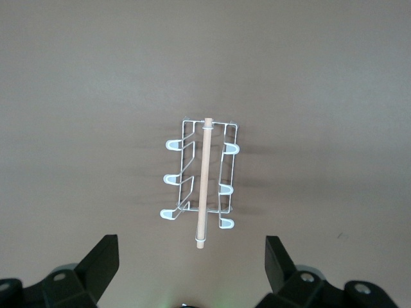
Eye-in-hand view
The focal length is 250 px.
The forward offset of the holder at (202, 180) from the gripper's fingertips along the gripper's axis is 11.5in.
